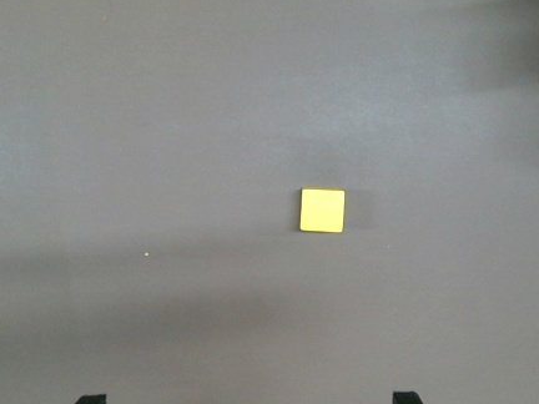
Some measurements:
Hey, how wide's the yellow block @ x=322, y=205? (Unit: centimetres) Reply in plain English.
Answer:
The breadth of the yellow block @ x=322, y=205 is about 4.9 centimetres.
